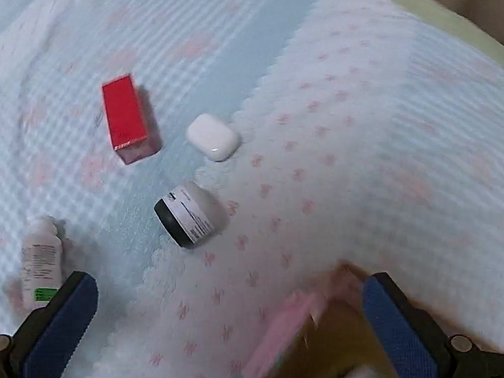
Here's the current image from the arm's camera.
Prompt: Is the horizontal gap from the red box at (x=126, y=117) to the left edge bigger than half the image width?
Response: no

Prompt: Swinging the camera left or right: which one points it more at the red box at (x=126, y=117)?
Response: left

